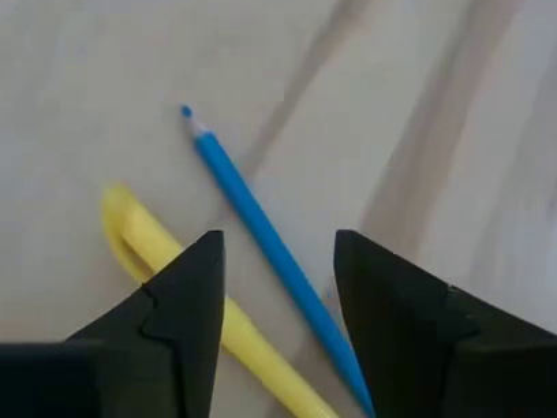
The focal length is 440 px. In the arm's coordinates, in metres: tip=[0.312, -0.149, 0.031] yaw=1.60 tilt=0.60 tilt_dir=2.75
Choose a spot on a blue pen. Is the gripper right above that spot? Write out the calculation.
Blue pen: at (268, 247)
Going straight down, the gripper lands at: (243, 255)
Error right in the image ~ 0.008 m
Error up in the image ~ 0.003 m
Image right, in the arm's axes = (cos(yaw), sin(yaw)) = (cos(1.60), sin(1.60)) = (-0.029, 1.000)
Image up, in the arm's axes = (-sin(yaw), cos(yaw)) = (-1.000, -0.029)
Move = error right * image right + error up * image up = 0.008 * (-0.029, 1.000) + 0.003 * (-1.000, -0.029) = (-0.003, 0.008) m
Target = tip + move = (0.312, -0.149) + (-0.003, 0.008) = (0.309, -0.141) m
Length of the move = sqrt((-0.003)**2 + 0.008**2) = 0.009 m
Lined up (within 0.02 m)? 0.009 < 0.02, so yes
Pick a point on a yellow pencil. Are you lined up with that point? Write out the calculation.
Yellow pencil: at (261, 358)
Going straight down, the gripper lands at: (243, 255)
Error right in the image ~ 0.004 m
Error up in the image ~ -0.031 m
Image right, in the arm's axes = (cos(yaw), sin(yaw)) = (cos(1.60), sin(1.60)) = (-0.029, 1.000)
Image up, in the arm's axes = (-sin(yaw), cos(yaw)) = (-1.000, -0.029)
Move = error right * image right + error up * image up = 0.004 * (-0.029, 1.000) + (-0.031) * (-1.000, -0.029) = (0.031, 0.005) m
Target = tip + move = (0.312, -0.149) + (0.031, 0.005) = (0.343, -0.144) m
Length of the move = sqrt(0.031**2 + 0.005**2) = 0.031 m
Lined up (within 0.02 m)? 0.031 >= 0.02, so no
